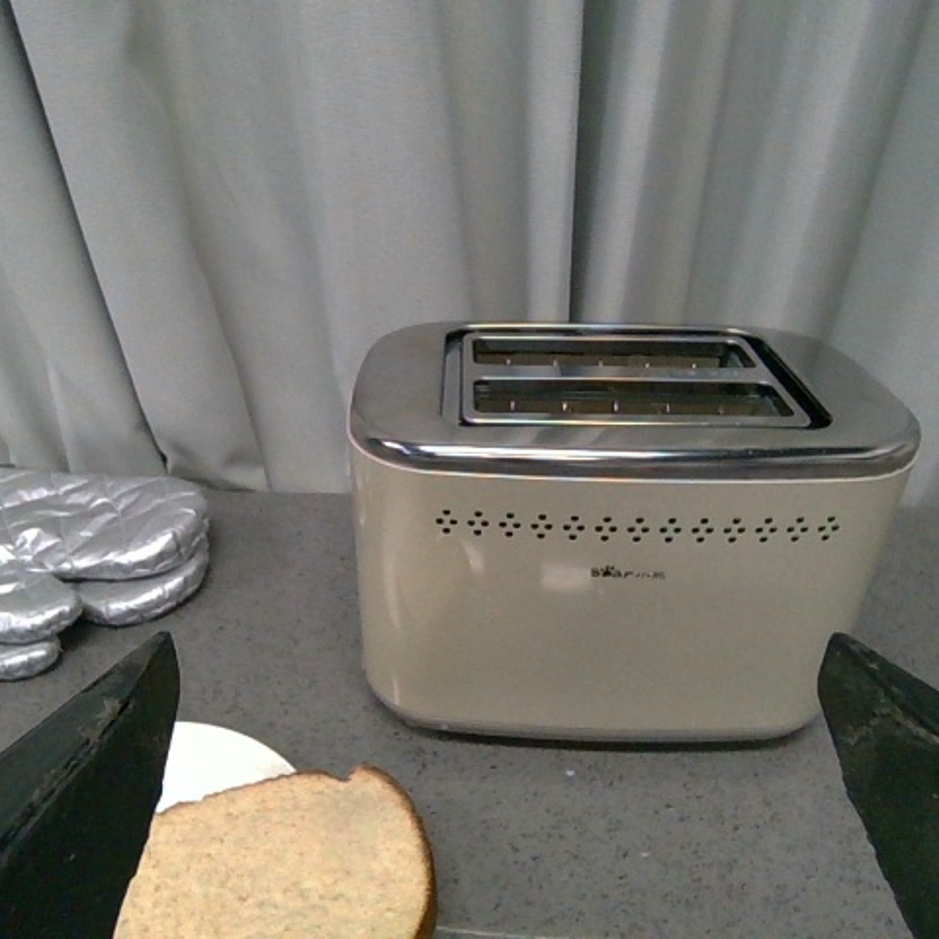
**Question:** narrower than 10 centimetres, the toaster?
(a) Yes
(b) No
**Answer:** b

**Question:** How far is it from the toaster @ [621, 527] over to the bread @ [304, 855]?
(a) 41 centimetres
(b) 19 centimetres
**Answer:** b

